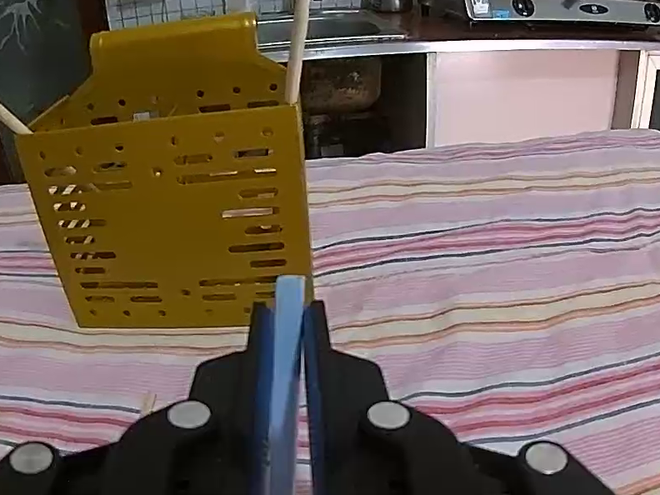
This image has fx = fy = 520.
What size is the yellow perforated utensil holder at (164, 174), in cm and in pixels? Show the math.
Real span ≈ 18.4 cm
Opposite edges: (144, 27), (183, 327)
Span in the image = √((183 - 144)² + (327 - 27)²) = 303 px
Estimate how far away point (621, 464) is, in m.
0.167
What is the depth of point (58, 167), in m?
0.254
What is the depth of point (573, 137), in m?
0.468
